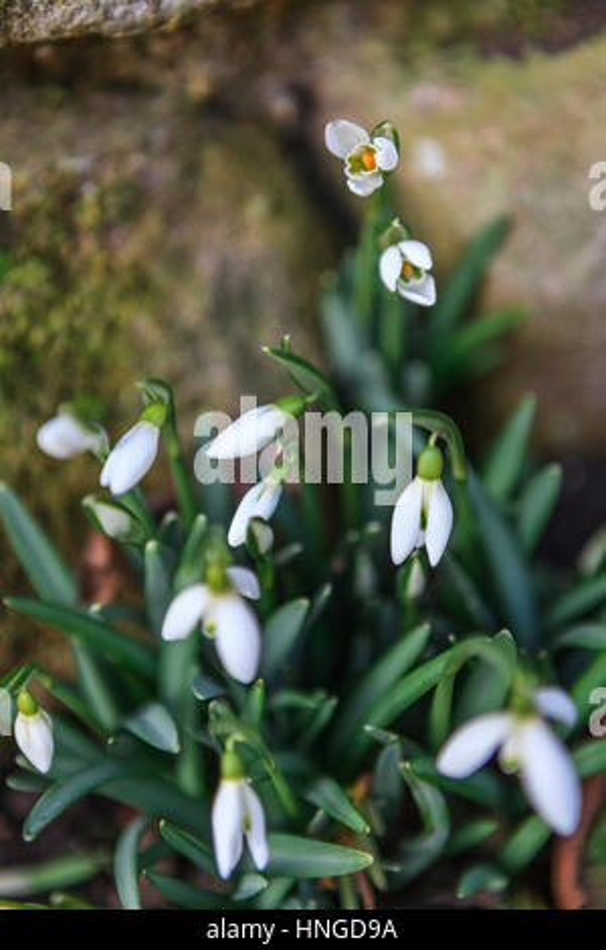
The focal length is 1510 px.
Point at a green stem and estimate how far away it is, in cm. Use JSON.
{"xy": [366, 263], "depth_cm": 44.0}
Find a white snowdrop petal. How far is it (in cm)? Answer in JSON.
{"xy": [550, 777], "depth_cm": 28.1}
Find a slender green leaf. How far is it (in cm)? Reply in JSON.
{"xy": [506, 568], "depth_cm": 40.9}
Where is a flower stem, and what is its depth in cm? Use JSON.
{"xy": [178, 469], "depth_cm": 37.3}
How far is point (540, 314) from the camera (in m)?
0.48
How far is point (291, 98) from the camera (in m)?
0.48
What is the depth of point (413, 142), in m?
0.47
